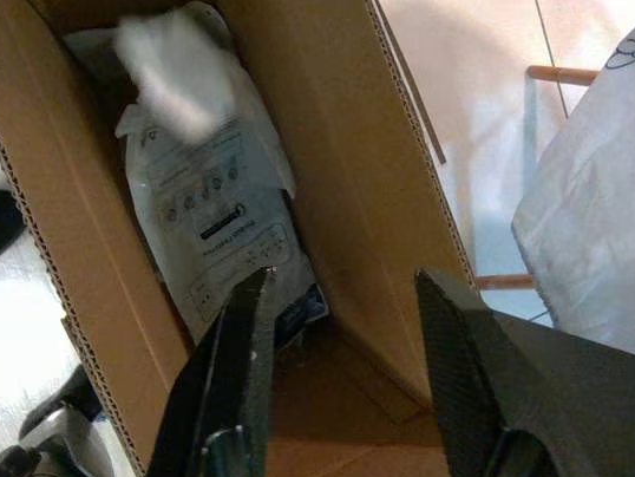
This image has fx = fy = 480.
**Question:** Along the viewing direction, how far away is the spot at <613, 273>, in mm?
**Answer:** Approximately 467 mm

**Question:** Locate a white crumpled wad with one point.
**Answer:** <177, 67>

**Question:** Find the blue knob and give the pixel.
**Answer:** I don't see the blue knob anywhere in the frame.

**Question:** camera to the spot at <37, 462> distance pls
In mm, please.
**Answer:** Approximately 328 mm

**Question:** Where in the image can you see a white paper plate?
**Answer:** I don't see any white paper plate in this image.

